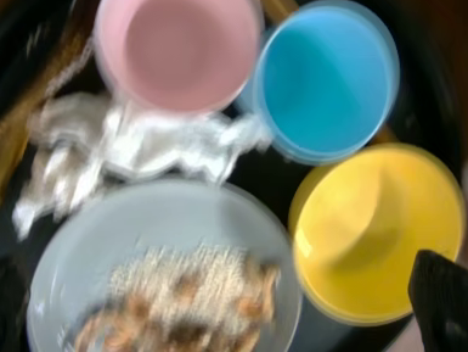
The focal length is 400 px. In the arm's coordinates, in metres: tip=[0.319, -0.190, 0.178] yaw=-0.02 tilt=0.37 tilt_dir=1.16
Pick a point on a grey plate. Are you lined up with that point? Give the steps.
Grey plate: pixel (170, 213)
Spot straight below the gripper: (185, 159)
Offset right in the picture ≈ -0.008 m
Offset up in the picture ≈ -0.043 m
Picture right, in the arm's axes = (cos(yaw), sin(yaw)) = (cos(-0.02), sin(-0.02)) = (1.000, -0.020)
Picture up, in the arm's axes = (-sin(yaw), cos(yaw)) = (0.020, 1.000)
Move = offset right * picture right + offset up * picture up = -0.008 * (1.000, -0.020) + (-0.043) * (0.020, 1.000) = (-0.009, -0.043) m
Target = tip + move = (0.319, -0.190) + (-0.009, -0.043) = (0.310, -0.233) m
Length of the move = sqrt((-0.009)^2 + (-0.043)^2) = 0.044 m
Lined up (within 0.02 m)? 0.044 >= 0.02, so no
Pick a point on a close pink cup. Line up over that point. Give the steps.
Close pink cup: pixel (179, 12)
Spot straight below the gripper: (185, 159)
Offset right in the picture ≈ -0.003 m
Offset up in the picture ≈ 0.091 m
Picture right, in the arm's axes = (cos(yaw), sin(yaw)) = (cos(-0.02), sin(-0.02)) = (1.000, -0.020)
Picture up, in the arm's axes = (-sin(yaw), cos(yaw)) = (0.020, 1.000)
Move = offset right * picture right + offset up * picture up = -0.003 * (1.000, -0.020) + 0.091 * (0.020, 1.000) = (-0.001, 0.091) m
Target = tip + move = (0.319, -0.190) + (-0.001, 0.091) = (0.318, -0.099) m
Length of the move = sqrt((-0.001)^2 + 0.091^2) = 0.091 m
Lined up to begin with (within 0.02 m)? 0.091 >= 0.02, so no
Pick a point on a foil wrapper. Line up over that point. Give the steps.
Foil wrapper: pixel (106, 140)
Spot straight below the gripper: (185, 159)
Offset right in the picture ≈ -0.046 m
Offset up in the picture ≈ 0.013 m
Picture right, in the arm's axes = (cos(yaw), sin(yaw)) = (cos(-0.02), sin(-0.02)) = (1.000, -0.020)
Picture up, in the arm's axes = (-sin(yaw), cos(yaw)) = (0.020, 1.000)
Move = offset right * picture right + offset up * picture up = -0.046 * (1.000, -0.020) + 0.013 * (0.020, 1.000) = (-0.046, 0.014) m
Target = tip + move = (0.319, -0.190) + (-0.046, 0.014) = (0.273, -0.176) m
Length of the move = sqrt((-0.046)^2 + 0.014^2) = 0.048 m
Lined up to begin with (within 0.02 m)? 0.048 >= 0.02, so no
